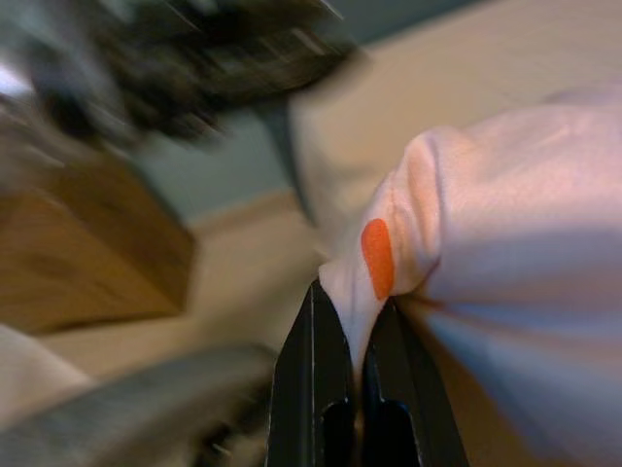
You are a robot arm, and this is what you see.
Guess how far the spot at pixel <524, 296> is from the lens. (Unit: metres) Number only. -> 0.074
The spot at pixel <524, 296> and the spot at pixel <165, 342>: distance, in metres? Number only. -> 0.933
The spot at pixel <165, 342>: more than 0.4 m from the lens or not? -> yep
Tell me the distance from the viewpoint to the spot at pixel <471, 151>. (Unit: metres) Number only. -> 0.091
